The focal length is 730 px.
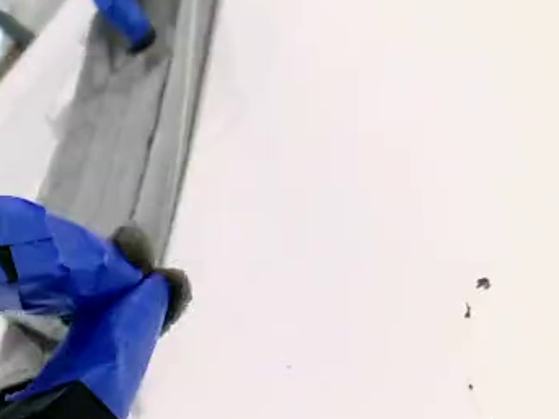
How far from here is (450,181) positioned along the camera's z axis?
240 mm

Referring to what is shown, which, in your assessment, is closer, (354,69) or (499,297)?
(499,297)

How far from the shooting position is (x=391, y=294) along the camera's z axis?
0.762 feet

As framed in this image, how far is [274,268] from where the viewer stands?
27.6 cm

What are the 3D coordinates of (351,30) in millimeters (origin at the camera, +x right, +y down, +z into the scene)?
(30, -77, 320)

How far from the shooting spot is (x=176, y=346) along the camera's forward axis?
0.956ft

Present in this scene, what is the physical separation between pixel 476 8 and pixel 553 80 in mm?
53

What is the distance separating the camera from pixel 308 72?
12.86 inches

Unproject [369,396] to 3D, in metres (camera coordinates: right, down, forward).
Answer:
(0.026, 0.054, 0.218)

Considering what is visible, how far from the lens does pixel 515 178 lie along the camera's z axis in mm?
224

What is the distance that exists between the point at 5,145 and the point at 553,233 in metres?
0.541

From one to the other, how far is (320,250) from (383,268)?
3.1 cm

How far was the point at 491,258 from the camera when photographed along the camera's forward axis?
21.5 centimetres

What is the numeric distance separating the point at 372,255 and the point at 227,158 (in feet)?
0.378

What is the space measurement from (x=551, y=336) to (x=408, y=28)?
0.478ft

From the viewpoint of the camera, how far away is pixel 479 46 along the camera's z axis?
26.1 centimetres

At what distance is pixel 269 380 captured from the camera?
24.7 centimetres

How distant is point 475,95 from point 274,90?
0.112 m

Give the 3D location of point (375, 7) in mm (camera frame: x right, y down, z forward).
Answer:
(40, -85, 314)
